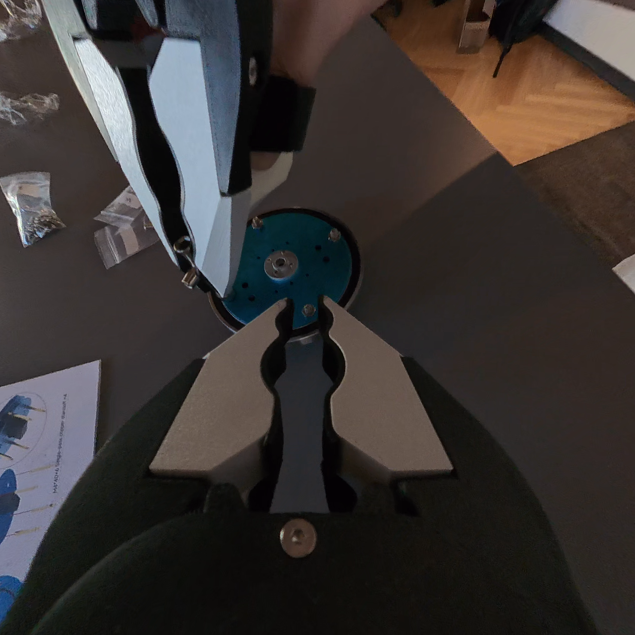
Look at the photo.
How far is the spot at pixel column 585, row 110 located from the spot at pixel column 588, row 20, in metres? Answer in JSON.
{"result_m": 0.561}
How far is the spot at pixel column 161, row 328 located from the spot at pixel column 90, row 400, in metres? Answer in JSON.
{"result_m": 0.061}
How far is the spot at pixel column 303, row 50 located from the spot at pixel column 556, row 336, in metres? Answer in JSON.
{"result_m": 0.179}
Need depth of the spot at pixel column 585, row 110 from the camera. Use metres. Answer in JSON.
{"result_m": 1.839}
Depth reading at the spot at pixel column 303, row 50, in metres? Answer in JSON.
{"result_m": 0.104}
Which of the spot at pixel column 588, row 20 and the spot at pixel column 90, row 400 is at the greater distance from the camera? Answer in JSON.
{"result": "spot at pixel column 588, row 20"}
